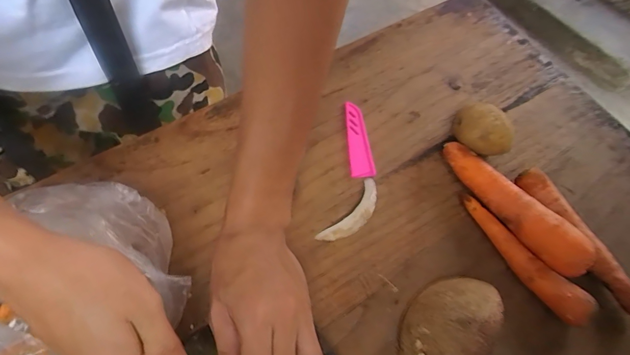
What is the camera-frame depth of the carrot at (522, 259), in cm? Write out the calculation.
Opposite edges: (460, 198), (595, 311)
Physical size parallel to the image plane ≈ 16.0 cm
Size in pixels = √((595 - 460)² + (311 - 198)²) = 176 px
Focal length ≈ 380 px
Distance from the camera = focal length × physical size / size in pixels = 380 × 16.0 / 176 = 34.5 cm
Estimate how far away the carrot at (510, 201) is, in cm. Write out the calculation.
Opposite edges: (443, 152), (590, 268)
Physical size parallel to the image plane ≈ 17.6 cm
Size in pixels = √((590 - 443)² + (268 - 152)²) = 187 px
Distance from the camera = focal length × physical size / size in pixels = 380 × 17.6 / 187 = 35.8 cm
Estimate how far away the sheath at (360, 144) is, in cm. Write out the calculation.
Opposite edges: (354, 103), (363, 177)
Physical size parallel to the image plane ≈ 7.9 cm
Size in pixels = √((363 - 354)² + (177 - 103)²) = 75 px
Distance from the camera = focal length × physical size / size in pixels = 380 × 7.9 / 75 = 40.0 cm
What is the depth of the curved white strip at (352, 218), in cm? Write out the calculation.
Opposite edges: (373, 179), (321, 240)
Physical size parallel to the image plane ≈ 7.6 cm
Size in pixels = √((373 - 321)² + (240 - 179)²) = 80 px
Distance from the camera = focal length × physical size / size in pixels = 380 × 7.6 / 80 = 36.1 cm
